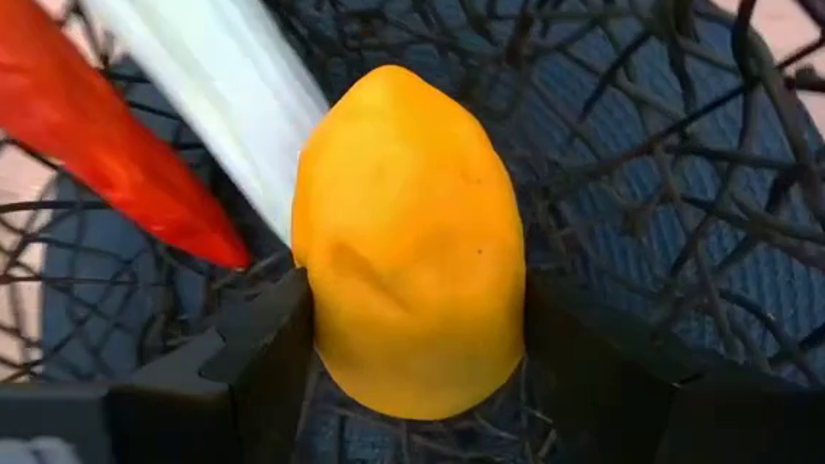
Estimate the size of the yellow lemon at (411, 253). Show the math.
Physical size ≈ 7.6 cm
Opposite edges: (368, 74), (450, 415)
Size in pixels = √((450 − 368)² + (415 − 74)²) = 351 px
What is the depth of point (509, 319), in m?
0.095
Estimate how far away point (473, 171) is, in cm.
9.3
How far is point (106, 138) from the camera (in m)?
0.165
